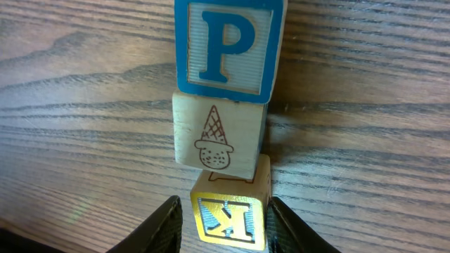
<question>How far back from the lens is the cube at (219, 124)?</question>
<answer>~7.5 centimeters.</answer>
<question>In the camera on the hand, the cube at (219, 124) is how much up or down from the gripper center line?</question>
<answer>Up by 4.0 centimeters.</answer>
